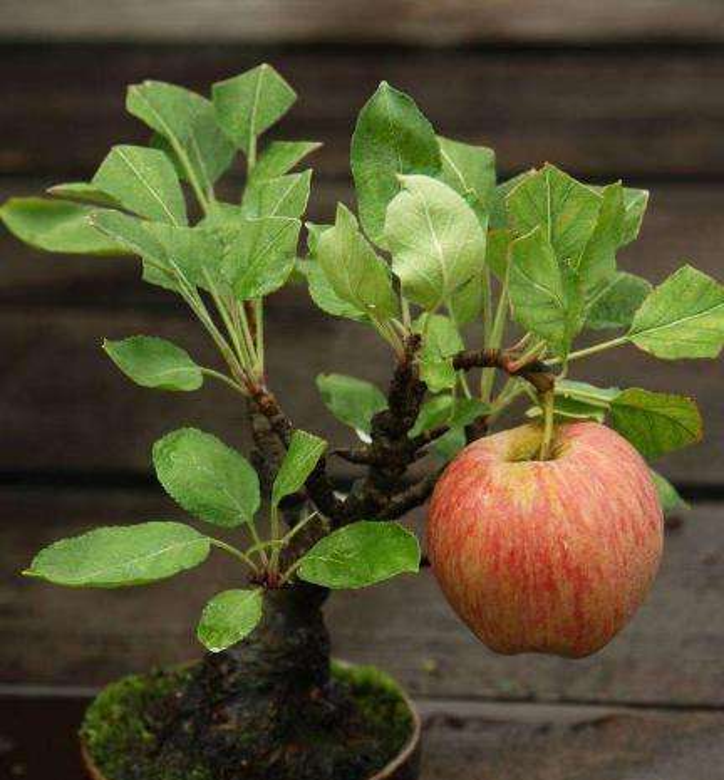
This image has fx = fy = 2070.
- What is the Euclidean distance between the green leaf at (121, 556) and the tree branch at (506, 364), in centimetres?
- 13 cm
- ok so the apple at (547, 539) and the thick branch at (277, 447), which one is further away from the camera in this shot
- the thick branch
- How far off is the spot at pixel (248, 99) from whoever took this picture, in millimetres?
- 721 mm
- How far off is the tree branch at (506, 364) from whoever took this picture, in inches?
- 25 in
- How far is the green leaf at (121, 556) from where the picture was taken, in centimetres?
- 64 cm
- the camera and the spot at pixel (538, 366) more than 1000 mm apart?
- no
